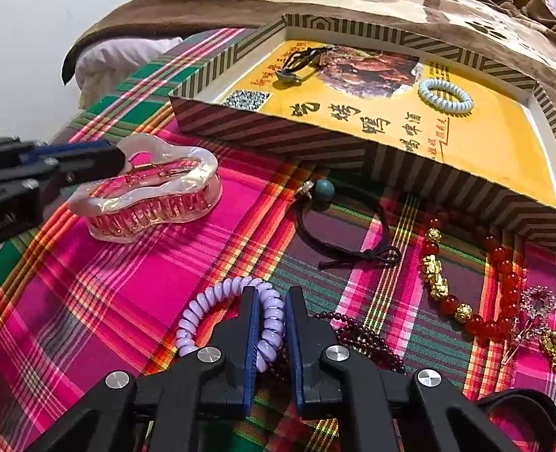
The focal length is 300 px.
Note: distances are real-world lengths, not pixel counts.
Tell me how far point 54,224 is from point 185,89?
0.484ft

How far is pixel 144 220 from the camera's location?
0.15 meters

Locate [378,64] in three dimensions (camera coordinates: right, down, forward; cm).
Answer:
(10.8, -17.1, 27.2)

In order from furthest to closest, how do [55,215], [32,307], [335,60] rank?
[335,60] > [55,215] > [32,307]

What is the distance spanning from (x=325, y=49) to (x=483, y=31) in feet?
2.28

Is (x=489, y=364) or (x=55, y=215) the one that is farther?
(x=55, y=215)

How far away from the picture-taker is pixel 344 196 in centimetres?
17.7

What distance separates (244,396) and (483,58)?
0.38m

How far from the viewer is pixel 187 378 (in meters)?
0.06

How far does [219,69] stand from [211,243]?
0.17 m

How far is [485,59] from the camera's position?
0.24m

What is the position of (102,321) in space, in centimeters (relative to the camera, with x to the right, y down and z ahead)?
(-9.5, 5.2, 13.6)

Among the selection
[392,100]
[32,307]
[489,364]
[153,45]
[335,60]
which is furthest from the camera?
[153,45]

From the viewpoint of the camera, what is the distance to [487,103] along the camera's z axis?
9.20 inches

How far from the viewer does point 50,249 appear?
165mm

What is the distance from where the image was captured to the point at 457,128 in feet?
0.68

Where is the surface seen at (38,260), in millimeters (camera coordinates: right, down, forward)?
(-169, 25, 160)

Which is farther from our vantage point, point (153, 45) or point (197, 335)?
point (153, 45)

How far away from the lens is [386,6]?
0.57 meters

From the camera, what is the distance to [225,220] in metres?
0.17

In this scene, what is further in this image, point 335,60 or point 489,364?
point 335,60

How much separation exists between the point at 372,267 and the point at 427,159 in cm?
6.6

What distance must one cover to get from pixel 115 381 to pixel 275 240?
115mm
